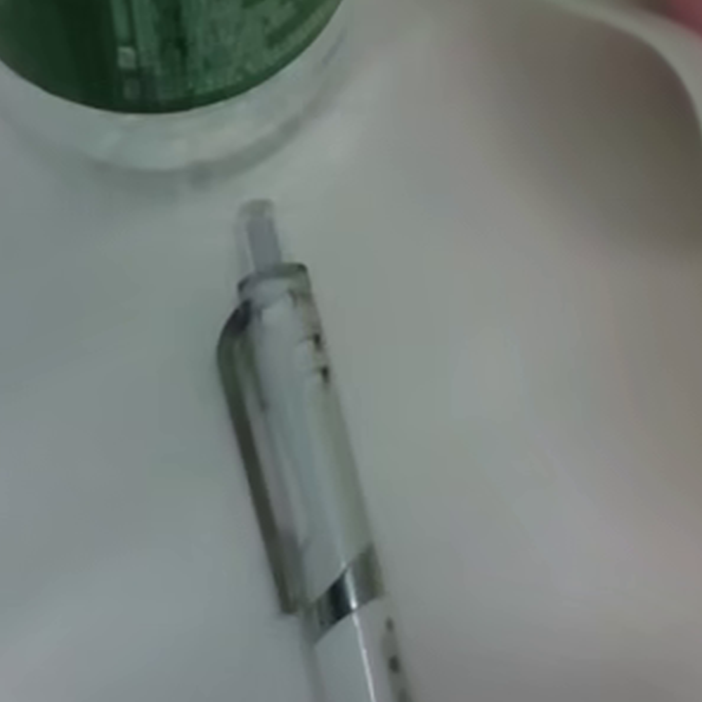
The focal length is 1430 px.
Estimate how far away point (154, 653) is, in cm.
20.3
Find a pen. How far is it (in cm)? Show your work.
Location: (275, 365)
Edges: (280, 595), (379, 571)
Apparent span = sqrt((379 - 280)**2 + (595 - 571)**2) = 102 px
True span ~ 1.4 cm
Depth = focal length * true span / apparent span = 1430 * 1.4 / 102 = 19.6 cm
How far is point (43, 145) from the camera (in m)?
0.223
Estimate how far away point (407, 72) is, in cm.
22.3
